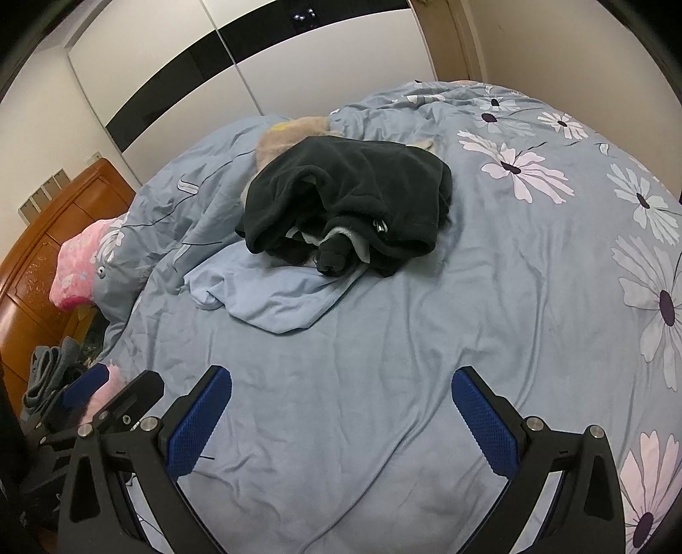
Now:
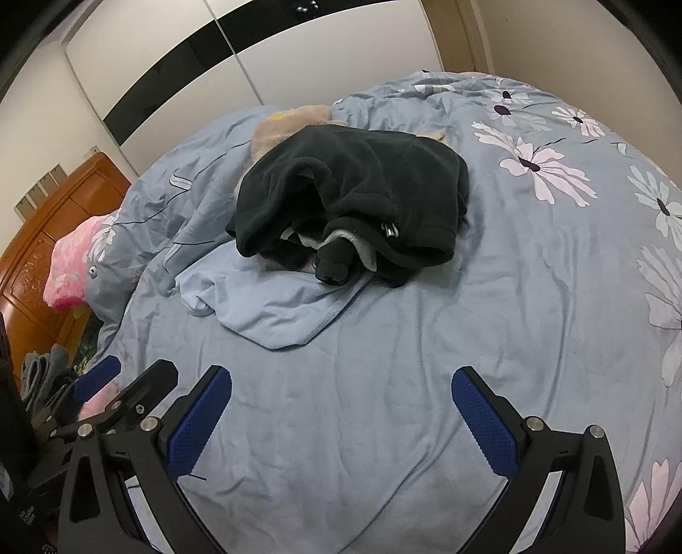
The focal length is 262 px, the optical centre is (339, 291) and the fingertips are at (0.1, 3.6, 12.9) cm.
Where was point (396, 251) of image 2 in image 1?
[387, 245]
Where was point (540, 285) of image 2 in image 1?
[516, 273]
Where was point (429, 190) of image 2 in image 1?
[415, 193]
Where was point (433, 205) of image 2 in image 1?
[417, 204]
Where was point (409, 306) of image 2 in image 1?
[399, 292]
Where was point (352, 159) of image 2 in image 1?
[348, 167]
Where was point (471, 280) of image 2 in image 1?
[452, 269]
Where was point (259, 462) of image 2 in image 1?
[265, 438]
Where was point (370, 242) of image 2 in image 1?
[364, 237]
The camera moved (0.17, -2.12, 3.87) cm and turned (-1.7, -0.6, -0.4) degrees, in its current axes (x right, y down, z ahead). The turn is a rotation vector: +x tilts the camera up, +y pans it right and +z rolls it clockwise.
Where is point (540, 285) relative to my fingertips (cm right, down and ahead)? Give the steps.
Match in image 1: (516, 273)
Lens distortion: too large to triangulate
Depth: about 20.9 cm
Right of the camera: about 20.5 cm
Down from the camera: about -0.6 cm
From the fingertips = (right, down, depth) - fingertips = (20.5, -0.6, 20.9) - (0.1, 3.6, 12.9) = (20.4, -4.2, 8.0) cm
Is that point where the fingertips would close? no
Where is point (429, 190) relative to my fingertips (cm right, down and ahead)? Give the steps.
Match in image 1: (415, 193)
Lens distortion: too large to triangulate
Depth: about 22.6 cm
Right of the camera: about 8.5 cm
Down from the camera: about -9.6 cm
From the fingertips = (right, down, depth) - fingertips = (8.5, -9.6, 22.6) - (0.1, 3.6, 12.9) = (8.4, -13.2, 9.7) cm
Is that point where the fingertips would close? no
